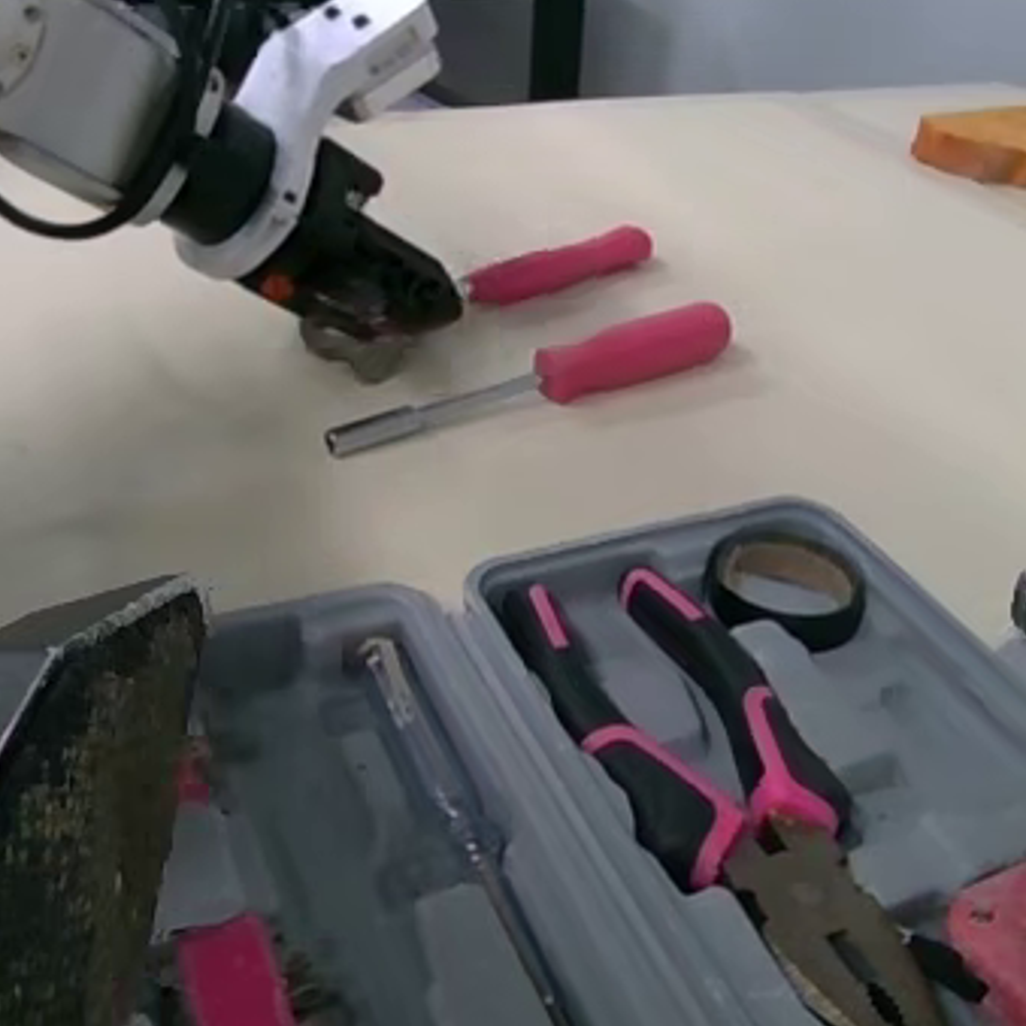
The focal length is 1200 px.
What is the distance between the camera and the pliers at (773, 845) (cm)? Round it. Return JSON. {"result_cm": 25}
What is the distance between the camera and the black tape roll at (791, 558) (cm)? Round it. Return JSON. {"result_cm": 33}
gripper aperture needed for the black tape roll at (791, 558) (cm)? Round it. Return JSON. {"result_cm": 4}
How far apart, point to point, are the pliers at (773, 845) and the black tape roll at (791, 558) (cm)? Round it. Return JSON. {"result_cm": 11}
